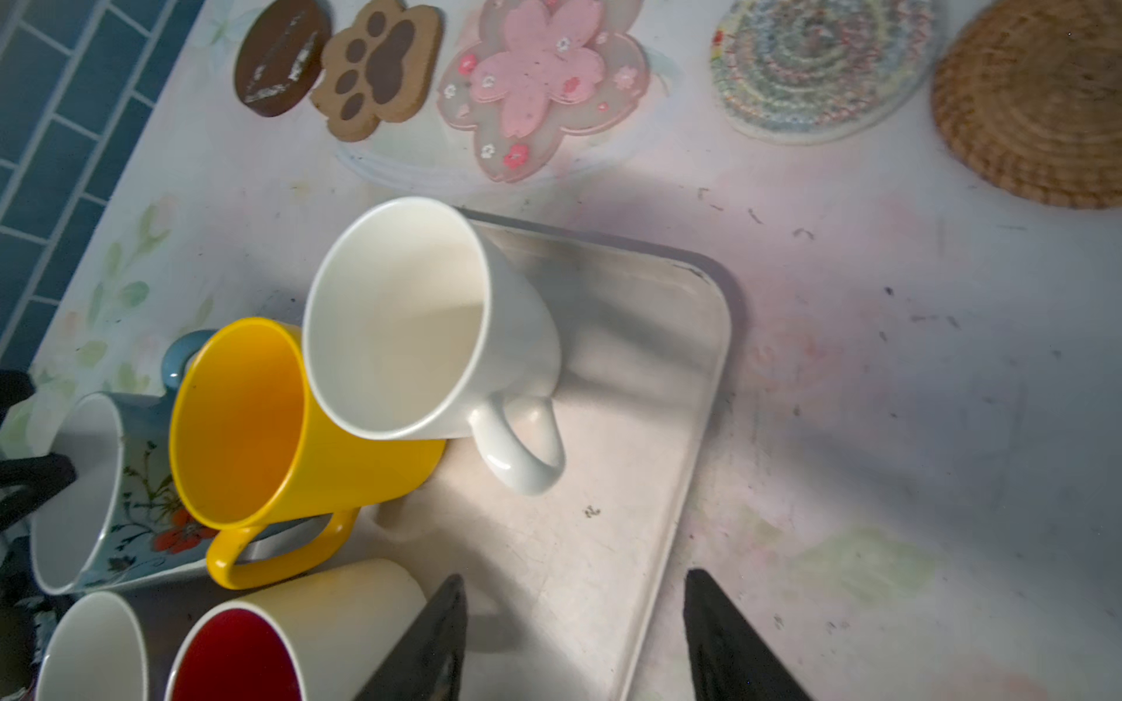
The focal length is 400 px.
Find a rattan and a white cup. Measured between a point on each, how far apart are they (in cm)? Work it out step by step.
Rattan: pixel (1026, 98), depth ≈ 17.4 cm
White cup: pixel (387, 337), depth ≈ 17.8 cm
Offset in the image plane ≈ 29.9 cm
Depth offset = 17.8 − 17.4 = 0.4 cm
Distance = √(offset in the image plane² + depth offset²) = √(29.9² + 0.4²) = 29.9 cm
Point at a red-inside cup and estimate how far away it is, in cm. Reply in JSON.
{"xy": [235, 663], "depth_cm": 18.7}
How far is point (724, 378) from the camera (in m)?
0.199
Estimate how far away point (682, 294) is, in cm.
21.0
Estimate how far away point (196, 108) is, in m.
0.409
